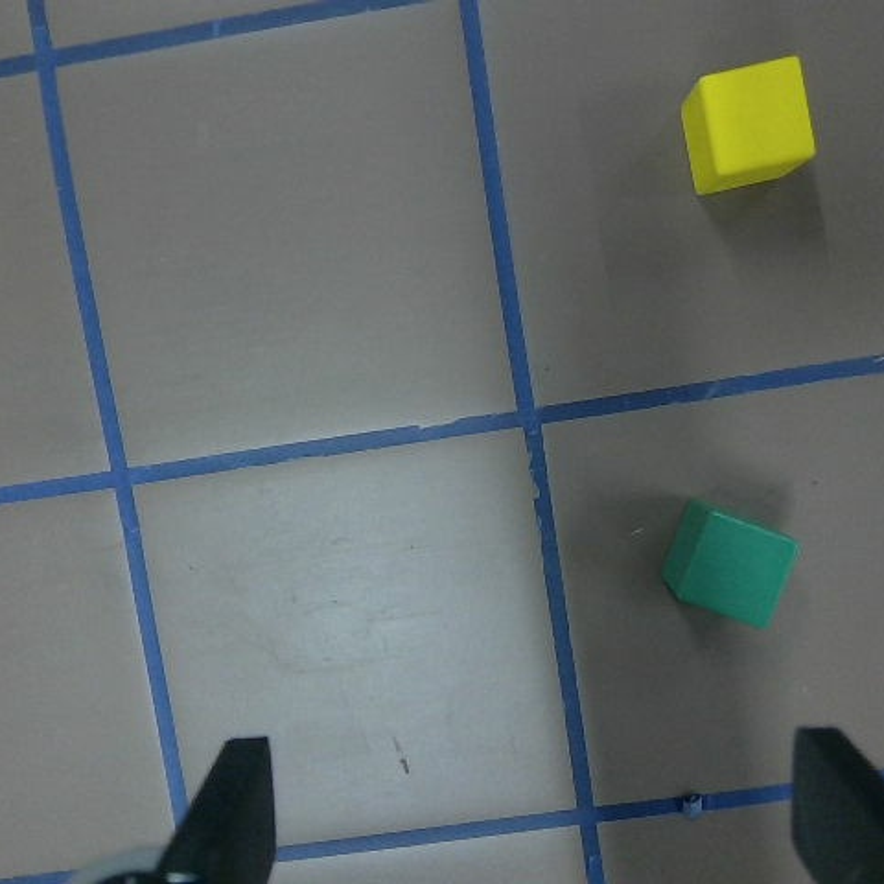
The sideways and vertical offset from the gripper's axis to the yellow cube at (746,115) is 13.0 cm to the right and 19.2 cm up.
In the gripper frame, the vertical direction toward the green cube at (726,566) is down.
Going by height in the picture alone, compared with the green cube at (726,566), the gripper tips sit lower.
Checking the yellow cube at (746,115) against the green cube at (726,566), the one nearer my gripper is the green cube.
